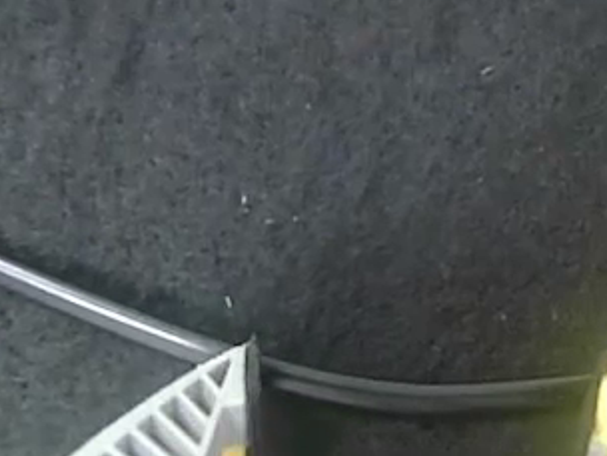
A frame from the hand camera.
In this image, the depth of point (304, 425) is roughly 12.7 cm.
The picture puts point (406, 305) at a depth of 12.6 cm.
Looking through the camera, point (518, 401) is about 12.7 cm away.
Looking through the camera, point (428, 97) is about 12.5 cm away.
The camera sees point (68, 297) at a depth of 12.6 cm.
